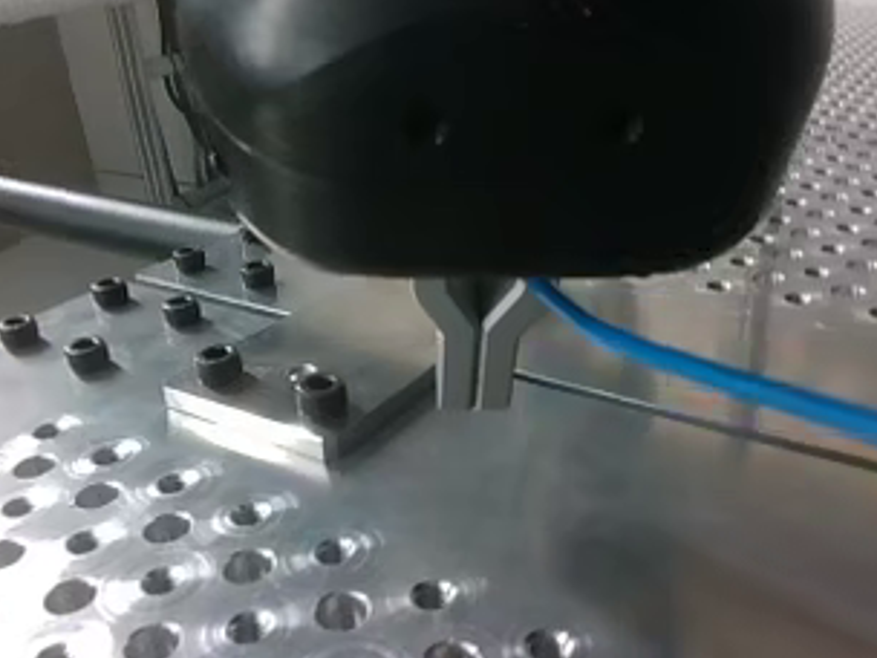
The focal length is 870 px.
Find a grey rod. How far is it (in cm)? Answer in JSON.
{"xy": [59, 212], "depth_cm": 46.3}
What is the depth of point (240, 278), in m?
0.262
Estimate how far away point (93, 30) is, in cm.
236.4
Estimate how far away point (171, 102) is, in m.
2.045
